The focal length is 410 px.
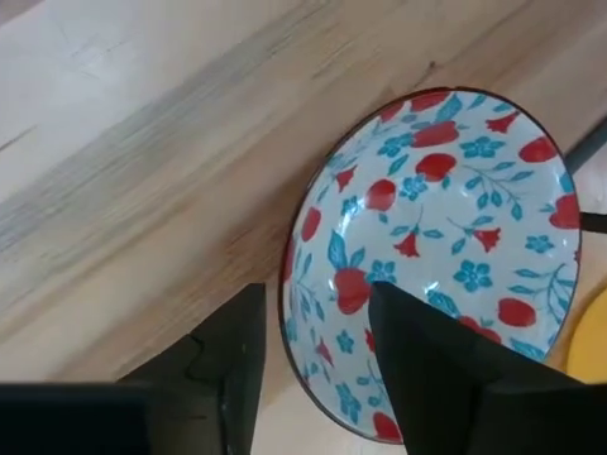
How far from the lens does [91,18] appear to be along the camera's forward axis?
0.440 ft

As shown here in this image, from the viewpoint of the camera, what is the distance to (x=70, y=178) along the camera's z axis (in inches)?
5.44

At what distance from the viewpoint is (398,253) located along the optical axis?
0.575ft

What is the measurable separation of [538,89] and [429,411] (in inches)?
7.65

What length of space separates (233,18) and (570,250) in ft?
0.499

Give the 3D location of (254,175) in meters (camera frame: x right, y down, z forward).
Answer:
(-0.020, -0.021, 0.162)

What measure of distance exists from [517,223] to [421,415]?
0.366 feet

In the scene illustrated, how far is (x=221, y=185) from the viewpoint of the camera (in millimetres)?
158

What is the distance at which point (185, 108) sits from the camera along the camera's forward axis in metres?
0.149

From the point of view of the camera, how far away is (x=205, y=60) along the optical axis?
0.149 m

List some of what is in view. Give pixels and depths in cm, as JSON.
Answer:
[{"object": "floral bowl", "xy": [433, 253], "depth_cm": 17.6}]

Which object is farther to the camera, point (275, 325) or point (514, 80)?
point (514, 80)

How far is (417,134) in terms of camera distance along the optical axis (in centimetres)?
14.8

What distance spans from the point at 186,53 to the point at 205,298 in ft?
0.305

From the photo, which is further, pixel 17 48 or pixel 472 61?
pixel 472 61

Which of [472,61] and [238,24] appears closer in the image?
[238,24]

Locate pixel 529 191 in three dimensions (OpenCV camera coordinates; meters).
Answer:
(0.084, -0.013, 0.157)

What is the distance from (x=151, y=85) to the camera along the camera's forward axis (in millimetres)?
144
